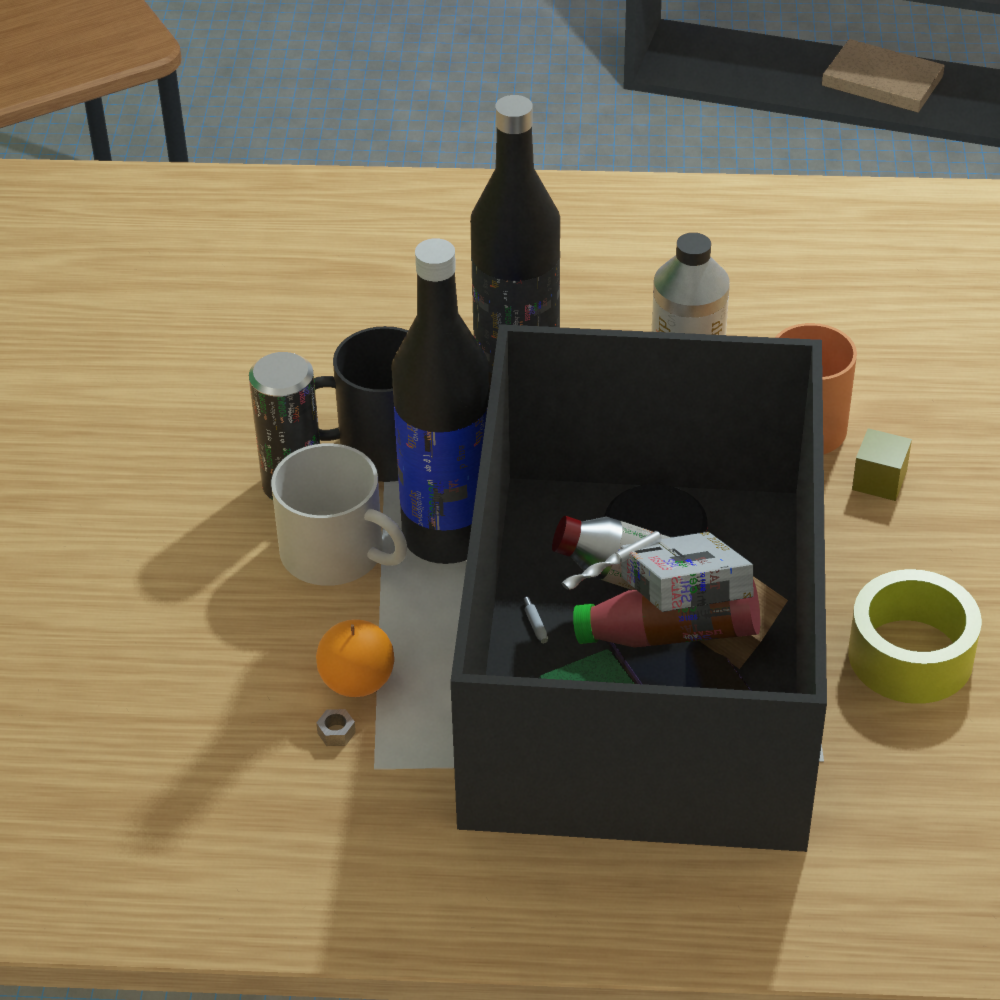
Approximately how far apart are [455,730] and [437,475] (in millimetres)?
273

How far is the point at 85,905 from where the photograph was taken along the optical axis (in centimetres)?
167.9

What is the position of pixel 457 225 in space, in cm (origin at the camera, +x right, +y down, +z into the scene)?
(-4.1, -26.6, 223.3)

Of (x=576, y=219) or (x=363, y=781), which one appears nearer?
(x=363, y=781)

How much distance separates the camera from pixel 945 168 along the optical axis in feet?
12.272

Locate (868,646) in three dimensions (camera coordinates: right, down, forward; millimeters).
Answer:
(286, 114, 1787)

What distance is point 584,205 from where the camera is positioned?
2.253 meters

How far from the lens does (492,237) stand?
1.915m

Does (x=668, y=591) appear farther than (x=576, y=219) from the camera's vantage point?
No

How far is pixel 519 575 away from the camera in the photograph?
74.83 inches

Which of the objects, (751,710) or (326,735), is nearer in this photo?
(751,710)

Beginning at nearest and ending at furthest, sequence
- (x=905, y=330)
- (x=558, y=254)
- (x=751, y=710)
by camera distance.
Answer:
(x=751, y=710) → (x=558, y=254) → (x=905, y=330)

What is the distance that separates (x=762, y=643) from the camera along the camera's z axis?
1845 millimetres

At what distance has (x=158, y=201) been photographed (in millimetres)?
2266

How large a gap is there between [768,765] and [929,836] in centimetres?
16.1

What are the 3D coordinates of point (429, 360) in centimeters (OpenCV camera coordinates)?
(-5.4, -10.7, 177.2)

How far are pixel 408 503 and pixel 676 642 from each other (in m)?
0.261

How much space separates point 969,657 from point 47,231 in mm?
994

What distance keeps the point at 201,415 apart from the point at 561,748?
0.567 meters

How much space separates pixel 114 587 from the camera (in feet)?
6.239

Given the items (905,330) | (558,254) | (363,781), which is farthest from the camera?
(905,330)

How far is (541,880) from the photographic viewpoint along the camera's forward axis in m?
1.689

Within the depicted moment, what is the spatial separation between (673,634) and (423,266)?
0.338 m
